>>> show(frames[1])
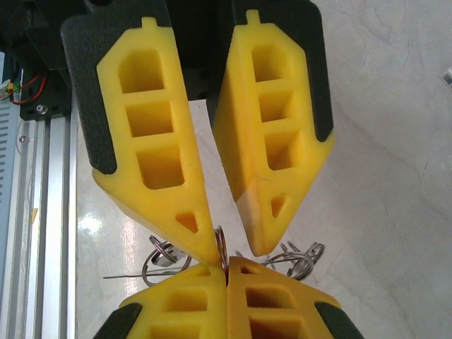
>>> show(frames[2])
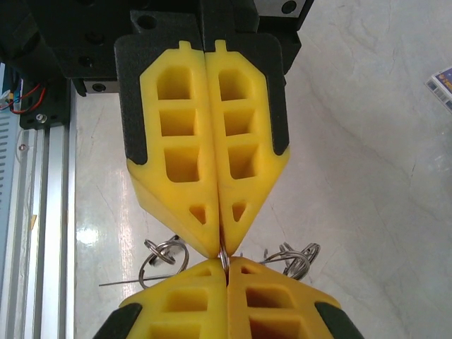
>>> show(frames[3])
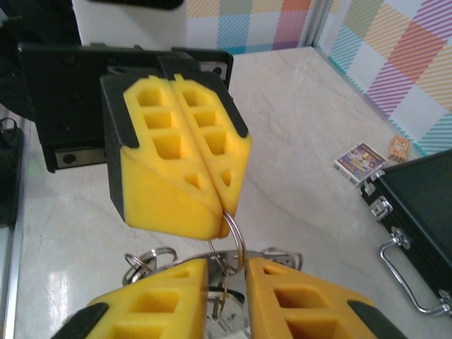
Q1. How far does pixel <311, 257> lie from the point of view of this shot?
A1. Close to 40.6cm.

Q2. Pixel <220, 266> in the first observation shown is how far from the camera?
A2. Pixel <220, 266> in the first observation shown sits about 8.3cm away.

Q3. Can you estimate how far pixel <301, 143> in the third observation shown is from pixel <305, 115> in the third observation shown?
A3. It comes to 8.7cm.

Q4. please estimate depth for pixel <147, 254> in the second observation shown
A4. I'd estimate 34.1cm.

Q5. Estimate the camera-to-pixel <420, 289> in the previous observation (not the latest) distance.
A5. 31.3cm from the camera.

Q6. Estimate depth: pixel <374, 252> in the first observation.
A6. It's roughly 32.0cm from the lens.

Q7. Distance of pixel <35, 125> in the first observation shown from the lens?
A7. Maybe 39.3cm.

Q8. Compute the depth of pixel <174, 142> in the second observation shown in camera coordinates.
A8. Its depth is about 8.0cm.

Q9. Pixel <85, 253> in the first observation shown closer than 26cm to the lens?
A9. No

